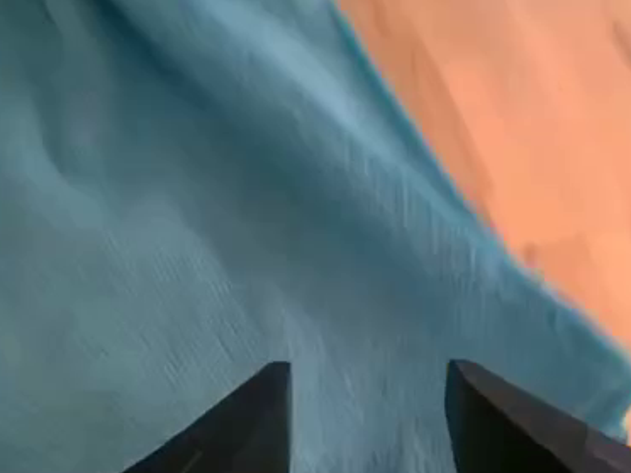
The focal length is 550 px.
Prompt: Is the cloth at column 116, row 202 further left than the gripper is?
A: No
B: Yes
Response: B

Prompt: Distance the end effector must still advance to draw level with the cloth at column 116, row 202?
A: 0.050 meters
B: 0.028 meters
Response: A

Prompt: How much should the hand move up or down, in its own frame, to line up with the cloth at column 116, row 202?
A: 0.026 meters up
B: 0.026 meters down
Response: A

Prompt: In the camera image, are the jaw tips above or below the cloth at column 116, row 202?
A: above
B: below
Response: B

